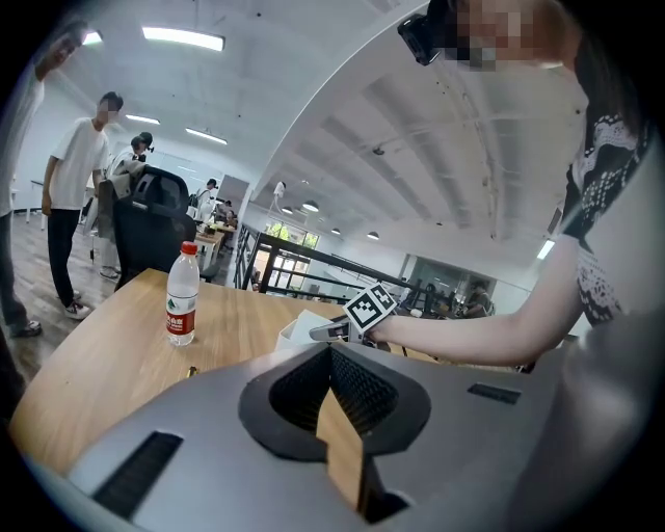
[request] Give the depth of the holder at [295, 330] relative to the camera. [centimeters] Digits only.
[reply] 39
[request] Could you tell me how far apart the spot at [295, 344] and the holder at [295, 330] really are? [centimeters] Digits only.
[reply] 5
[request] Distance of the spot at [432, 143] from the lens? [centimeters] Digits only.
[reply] 207
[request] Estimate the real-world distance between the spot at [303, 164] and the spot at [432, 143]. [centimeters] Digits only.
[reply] 342
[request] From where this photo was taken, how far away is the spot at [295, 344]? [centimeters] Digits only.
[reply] 35
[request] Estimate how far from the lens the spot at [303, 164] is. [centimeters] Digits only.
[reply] 414
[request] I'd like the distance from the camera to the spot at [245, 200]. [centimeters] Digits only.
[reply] 440
